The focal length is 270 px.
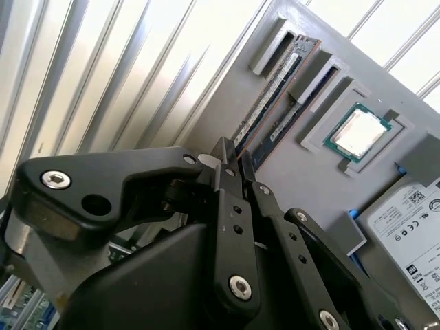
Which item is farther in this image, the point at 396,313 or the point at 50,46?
the point at 50,46

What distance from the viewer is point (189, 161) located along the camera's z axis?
114mm

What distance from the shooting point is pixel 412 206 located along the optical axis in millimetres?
209

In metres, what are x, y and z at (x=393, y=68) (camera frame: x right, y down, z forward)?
(0.127, -0.070, 0.197)

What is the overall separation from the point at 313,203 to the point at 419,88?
0.122 meters

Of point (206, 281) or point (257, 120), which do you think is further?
point (257, 120)

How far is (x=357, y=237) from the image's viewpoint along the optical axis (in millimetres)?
227

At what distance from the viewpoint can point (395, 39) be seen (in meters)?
0.187

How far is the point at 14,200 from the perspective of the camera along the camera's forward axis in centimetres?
6.3

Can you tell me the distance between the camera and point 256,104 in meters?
0.154

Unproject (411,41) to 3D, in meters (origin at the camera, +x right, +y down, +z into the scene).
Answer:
(0.134, -0.086, 0.188)

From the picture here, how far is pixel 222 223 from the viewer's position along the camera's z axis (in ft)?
0.266

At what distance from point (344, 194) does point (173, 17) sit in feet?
0.658

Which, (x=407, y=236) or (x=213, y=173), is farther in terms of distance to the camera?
(x=407, y=236)

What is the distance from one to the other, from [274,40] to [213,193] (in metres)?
0.108

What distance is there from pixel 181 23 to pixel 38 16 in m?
0.095

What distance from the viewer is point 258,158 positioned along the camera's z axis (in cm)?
20.9
